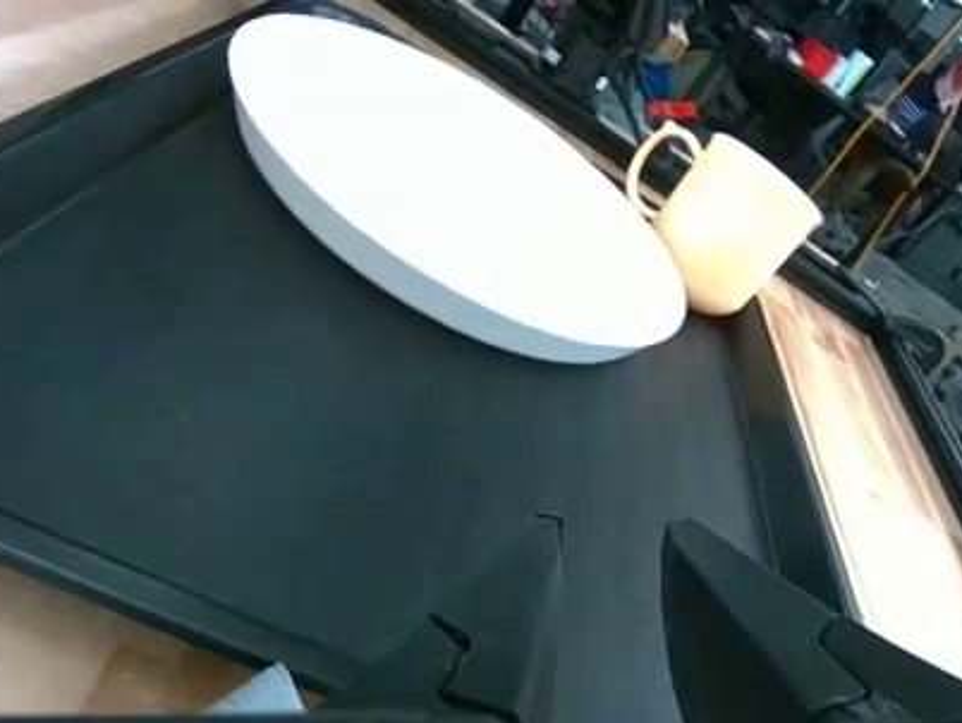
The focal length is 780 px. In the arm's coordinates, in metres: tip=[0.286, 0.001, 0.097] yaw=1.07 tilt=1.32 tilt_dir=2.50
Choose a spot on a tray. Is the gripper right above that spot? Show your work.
Tray: at (118, 391)
Where the gripper would land: below the picture
Error right in the picture ≈ -0.095 m
Error up in the picture ≈ 0.107 m
Picture right, in the arm's axes = (cos(yaw), sin(yaw)) = (cos(1.07), sin(1.07)) = (0.480, 0.877)
Picture up, in the arm's axes = (-sin(yaw), cos(yaw)) = (-0.877, 0.480)
Move = error right · picture right + error up · picture up = -0.095 · (0.480, 0.877) + 0.107 · (-0.877, 0.480) = (-0.139, -0.032) m
Goal = tip + move = (0.286, 0.001) + (-0.139, -0.032) = (0.147, -0.031) m
Distance to move = √((-0.139)² + (-0.032)²) = 0.143 m
Lined up (within 0.02 m)? 0.143 ≥ 0.02, so no
